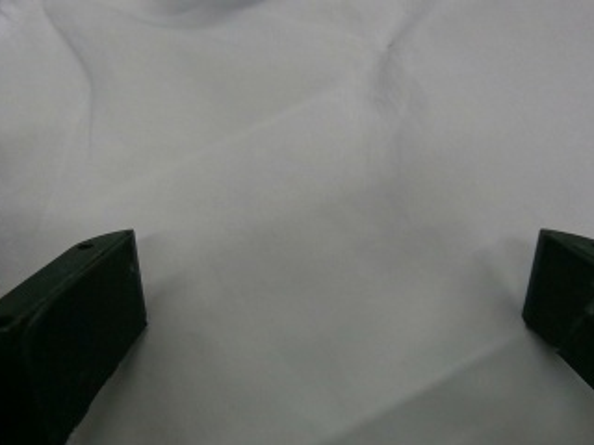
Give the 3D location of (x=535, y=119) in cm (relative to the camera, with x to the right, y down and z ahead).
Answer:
(7.1, -3.1, 12.0)

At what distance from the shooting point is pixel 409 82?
0.411ft

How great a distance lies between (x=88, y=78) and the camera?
0.412 ft

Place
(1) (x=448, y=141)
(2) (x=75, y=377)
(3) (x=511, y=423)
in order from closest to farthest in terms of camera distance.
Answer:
(2) (x=75, y=377) → (3) (x=511, y=423) → (1) (x=448, y=141)

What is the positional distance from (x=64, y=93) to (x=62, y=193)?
3.6cm

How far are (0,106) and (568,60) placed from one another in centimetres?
17.8

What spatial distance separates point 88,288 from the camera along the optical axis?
0.227 ft

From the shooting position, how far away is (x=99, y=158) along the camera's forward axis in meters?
0.115

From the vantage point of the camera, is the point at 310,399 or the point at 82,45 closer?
the point at 310,399

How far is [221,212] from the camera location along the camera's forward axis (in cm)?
10.8

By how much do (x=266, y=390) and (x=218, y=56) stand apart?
0.332 feet

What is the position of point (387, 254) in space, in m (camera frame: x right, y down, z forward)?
(0.023, 0.008, 0.103)

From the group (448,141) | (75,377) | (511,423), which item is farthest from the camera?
(448,141)

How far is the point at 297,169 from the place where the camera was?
0.114 meters

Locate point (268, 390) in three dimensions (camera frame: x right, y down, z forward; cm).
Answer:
(-0.6, 3.7, 8.9)

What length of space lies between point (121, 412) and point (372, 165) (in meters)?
0.087

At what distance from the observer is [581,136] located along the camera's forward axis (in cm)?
11.8

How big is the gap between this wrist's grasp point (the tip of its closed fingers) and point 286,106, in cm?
4.5

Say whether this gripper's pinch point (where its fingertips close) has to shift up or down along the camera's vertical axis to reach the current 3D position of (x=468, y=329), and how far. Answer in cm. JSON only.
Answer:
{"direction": "down", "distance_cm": 1.8}

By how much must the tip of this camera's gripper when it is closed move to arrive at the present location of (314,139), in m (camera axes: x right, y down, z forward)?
(-0.004, -0.032, 0.004)

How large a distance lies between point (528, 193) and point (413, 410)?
66 millimetres

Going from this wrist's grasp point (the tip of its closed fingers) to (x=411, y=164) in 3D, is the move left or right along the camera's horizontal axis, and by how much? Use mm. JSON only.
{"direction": "right", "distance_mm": 23}

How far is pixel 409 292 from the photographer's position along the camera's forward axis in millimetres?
99

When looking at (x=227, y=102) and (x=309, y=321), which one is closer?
(x=309, y=321)

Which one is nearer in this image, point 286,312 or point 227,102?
point 286,312

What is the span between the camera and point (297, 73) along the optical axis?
0.418 feet
